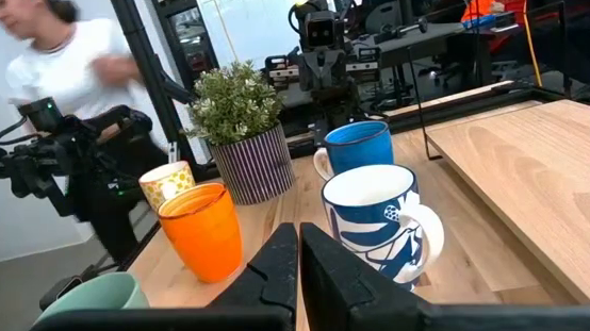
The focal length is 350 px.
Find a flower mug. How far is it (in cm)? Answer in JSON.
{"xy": [378, 225], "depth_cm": 28.0}
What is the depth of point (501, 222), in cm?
36.7
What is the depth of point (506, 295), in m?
0.284
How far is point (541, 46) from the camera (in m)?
2.234
